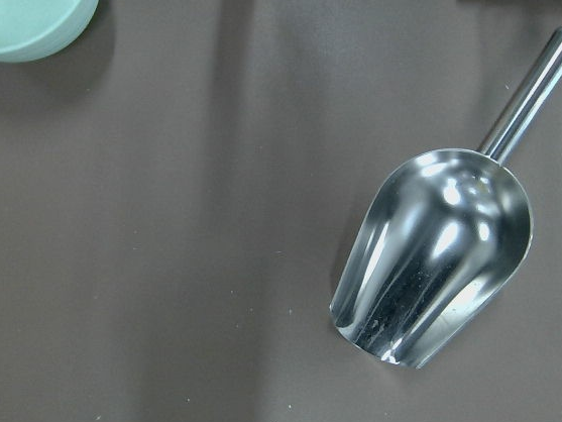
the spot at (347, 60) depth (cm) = 35
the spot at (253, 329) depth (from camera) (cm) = 33
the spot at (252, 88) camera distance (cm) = 35
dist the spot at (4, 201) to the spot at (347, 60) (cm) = 28
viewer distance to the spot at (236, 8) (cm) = 35
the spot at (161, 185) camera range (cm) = 34
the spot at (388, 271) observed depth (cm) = 31
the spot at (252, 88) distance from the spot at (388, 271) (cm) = 16
